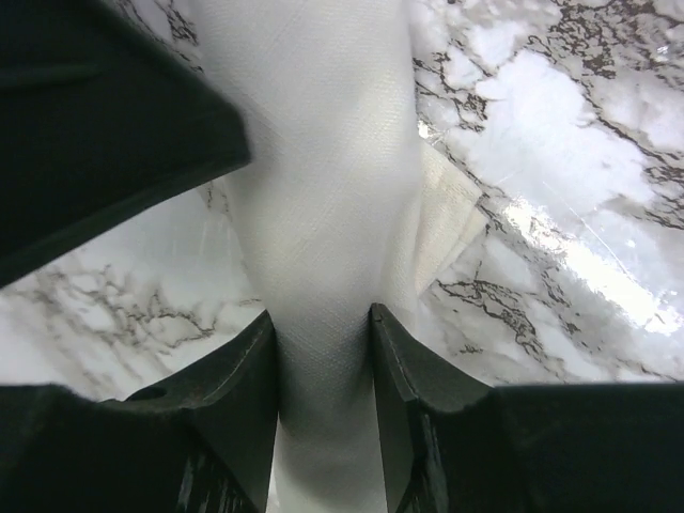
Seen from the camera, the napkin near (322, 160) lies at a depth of 0.123 m.
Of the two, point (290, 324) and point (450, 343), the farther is point (450, 343).
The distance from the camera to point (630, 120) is 0.133 m.
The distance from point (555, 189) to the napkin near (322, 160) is 0.080 m.
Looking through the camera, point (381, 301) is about 0.148 m away.
